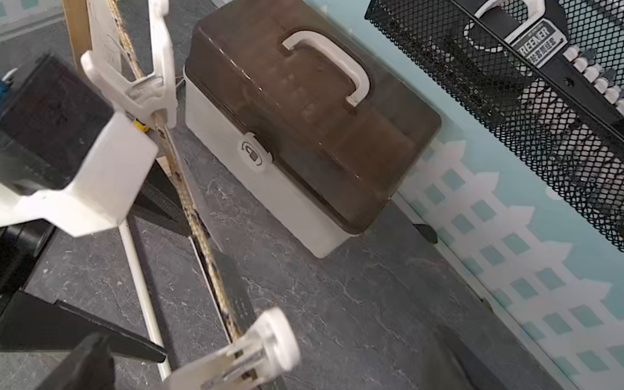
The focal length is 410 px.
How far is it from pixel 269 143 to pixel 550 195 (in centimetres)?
38.4

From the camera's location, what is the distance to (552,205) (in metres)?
0.600

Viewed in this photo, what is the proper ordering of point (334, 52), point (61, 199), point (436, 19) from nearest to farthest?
point (61, 199) → point (436, 19) → point (334, 52)

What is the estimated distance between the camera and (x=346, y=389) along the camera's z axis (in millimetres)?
589

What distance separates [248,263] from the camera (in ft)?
1.992

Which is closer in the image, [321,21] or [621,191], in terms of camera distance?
[621,191]

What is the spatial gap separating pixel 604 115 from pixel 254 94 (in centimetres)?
34.2

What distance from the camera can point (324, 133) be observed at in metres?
0.474

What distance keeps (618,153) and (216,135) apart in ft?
1.526

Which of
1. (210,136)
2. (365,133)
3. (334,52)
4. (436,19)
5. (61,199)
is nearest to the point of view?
(61,199)

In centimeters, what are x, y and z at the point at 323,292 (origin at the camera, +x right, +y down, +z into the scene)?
(1.3, 13.0, 63.2)

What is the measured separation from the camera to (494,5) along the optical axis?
1.302 ft

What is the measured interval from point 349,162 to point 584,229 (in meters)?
0.342

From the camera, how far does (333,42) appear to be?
21.29 inches

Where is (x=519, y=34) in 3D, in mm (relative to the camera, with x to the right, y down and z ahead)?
(190, -141, 387)

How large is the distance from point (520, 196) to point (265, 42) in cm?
41.5

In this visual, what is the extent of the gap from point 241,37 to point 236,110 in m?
0.088

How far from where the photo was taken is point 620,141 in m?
0.375

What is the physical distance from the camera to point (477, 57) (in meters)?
0.365

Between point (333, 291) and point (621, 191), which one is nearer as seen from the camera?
point (621, 191)

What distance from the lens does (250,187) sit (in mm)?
631

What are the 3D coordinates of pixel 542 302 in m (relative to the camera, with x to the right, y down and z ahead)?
(0.346, 0.146, 0.698)

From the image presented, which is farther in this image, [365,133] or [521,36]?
[365,133]
